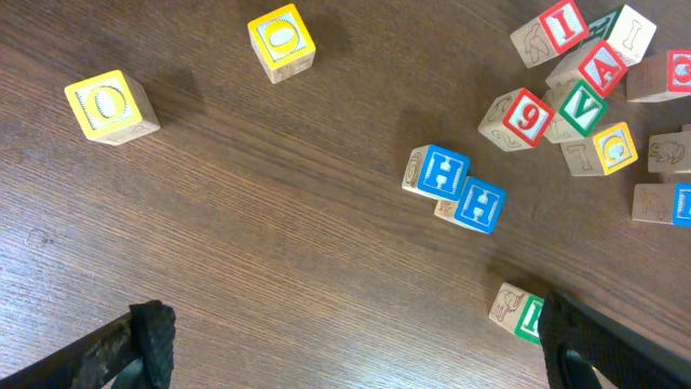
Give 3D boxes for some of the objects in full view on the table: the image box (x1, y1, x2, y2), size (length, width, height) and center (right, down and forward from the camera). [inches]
1. yellow letter block: [65, 70, 160, 146], [1.4, 1.4, 1.2], [-5.1, -1.9, 8.0] in
2. yellow letter block: [248, 4, 315, 84], [1.3, 1.3, 1.2], [-1.6, -3.5, 8.6] in
3. yellow letter block: [560, 122, 638, 176], [1.4, 1.3, 1.2], [7.4, -1.3, 10.3] in

